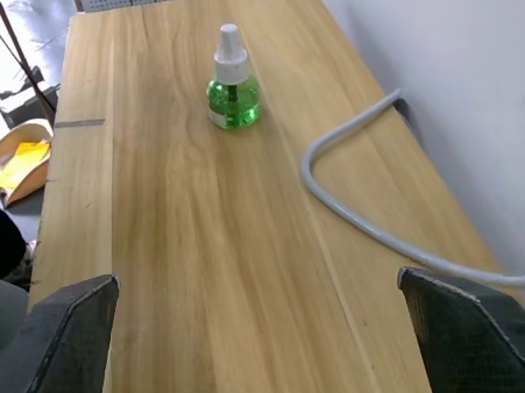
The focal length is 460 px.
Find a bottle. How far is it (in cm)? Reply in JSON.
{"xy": [235, 87], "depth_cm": 36.6}
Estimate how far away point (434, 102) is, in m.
0.374
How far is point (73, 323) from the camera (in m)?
0.076
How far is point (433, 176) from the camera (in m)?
0.331
